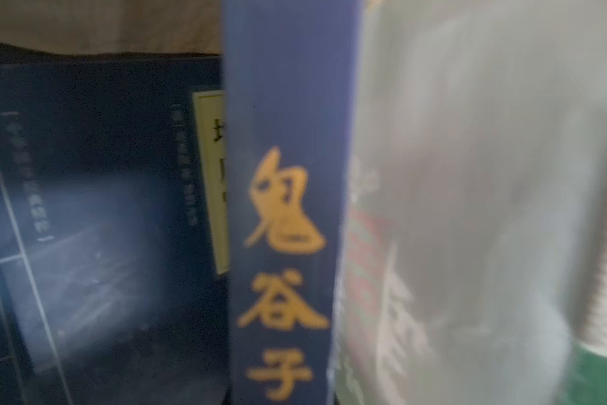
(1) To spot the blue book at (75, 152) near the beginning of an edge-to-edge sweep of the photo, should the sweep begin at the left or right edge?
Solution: left
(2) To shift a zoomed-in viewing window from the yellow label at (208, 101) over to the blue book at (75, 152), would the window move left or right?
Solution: left
